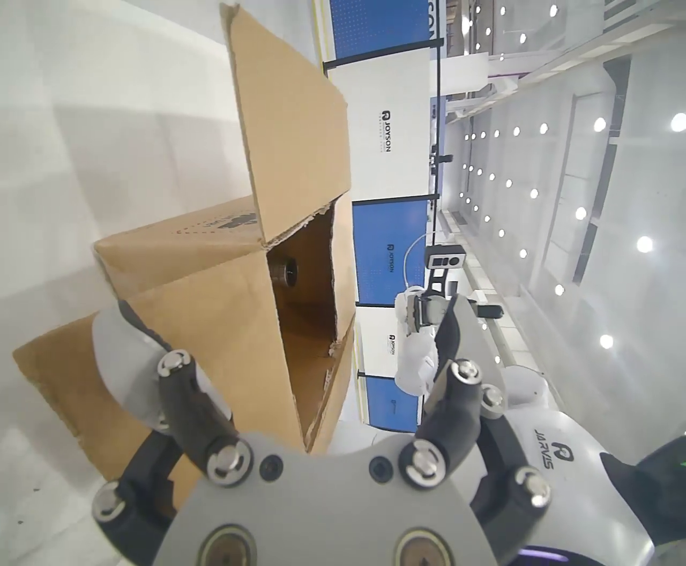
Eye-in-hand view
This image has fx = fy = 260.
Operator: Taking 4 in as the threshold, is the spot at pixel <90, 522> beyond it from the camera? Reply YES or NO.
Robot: YES.
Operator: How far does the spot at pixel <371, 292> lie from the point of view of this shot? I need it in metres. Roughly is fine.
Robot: It's about 3.67 m away.
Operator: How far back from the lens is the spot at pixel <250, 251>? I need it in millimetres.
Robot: The depth is 157 mm.
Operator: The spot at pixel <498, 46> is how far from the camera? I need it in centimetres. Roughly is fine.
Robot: It's roughly 482 cm from the lens.
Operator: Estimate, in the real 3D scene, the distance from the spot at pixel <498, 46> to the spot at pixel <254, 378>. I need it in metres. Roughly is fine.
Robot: Approximately 7.71 m.
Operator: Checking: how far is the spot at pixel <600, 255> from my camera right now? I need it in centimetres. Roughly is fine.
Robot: Maybe 397 cm.
